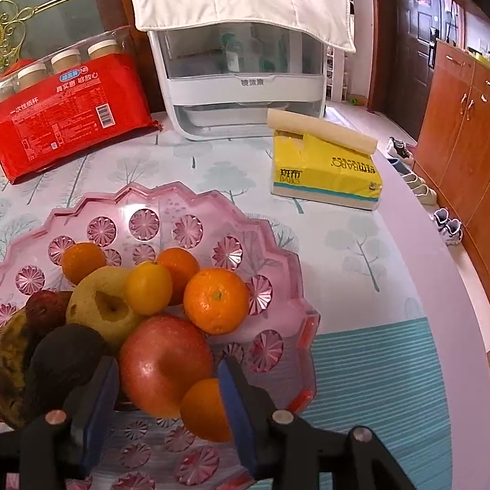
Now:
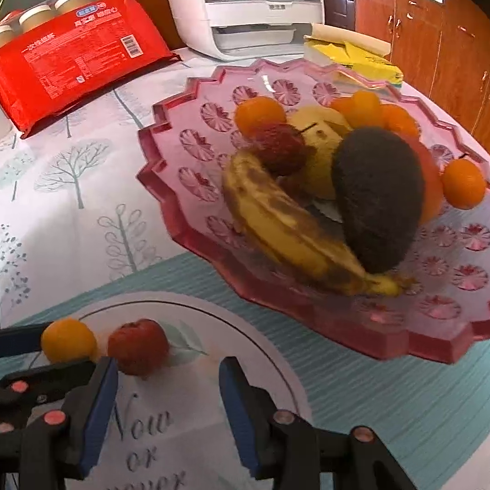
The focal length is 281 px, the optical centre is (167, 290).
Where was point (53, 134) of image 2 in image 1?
[24, 192]
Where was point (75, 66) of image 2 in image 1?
[51, 133]
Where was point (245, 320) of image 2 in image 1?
hidden
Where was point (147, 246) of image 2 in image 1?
hidden
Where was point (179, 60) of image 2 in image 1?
[159, 129]
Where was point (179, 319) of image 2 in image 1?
out of view
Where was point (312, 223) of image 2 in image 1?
[2, 382]
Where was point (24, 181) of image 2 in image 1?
out of view
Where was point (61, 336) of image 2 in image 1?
out of view
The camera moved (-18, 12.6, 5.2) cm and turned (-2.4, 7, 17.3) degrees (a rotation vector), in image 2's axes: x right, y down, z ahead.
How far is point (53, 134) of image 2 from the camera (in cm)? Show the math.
Same point in image 1: (24, 192)
Lens distortion: too large to triangulate
Depth by eye ≈ 33.4 cm
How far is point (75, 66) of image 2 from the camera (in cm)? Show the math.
Same point in image 1: (51, 133)
Lens distortion: too large to triangulate
Depth by eye ≈ 30.0 cm
